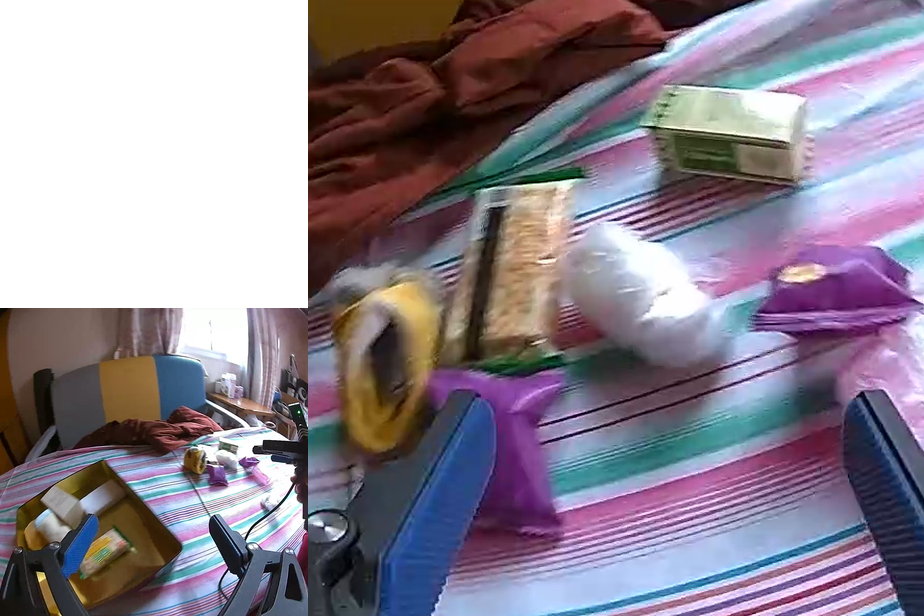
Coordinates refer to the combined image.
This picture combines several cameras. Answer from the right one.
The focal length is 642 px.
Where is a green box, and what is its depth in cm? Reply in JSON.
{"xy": [729, 135], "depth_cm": 28.1}
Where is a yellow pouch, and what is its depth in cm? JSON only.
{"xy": [386, 344], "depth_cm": 23.0}
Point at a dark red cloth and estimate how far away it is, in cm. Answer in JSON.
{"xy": [432, 104], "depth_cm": 34.6}
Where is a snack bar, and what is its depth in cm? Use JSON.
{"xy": [515, 271], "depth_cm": 27.1}
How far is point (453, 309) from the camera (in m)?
0.27
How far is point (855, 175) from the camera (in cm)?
28.7
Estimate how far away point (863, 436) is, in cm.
10.6
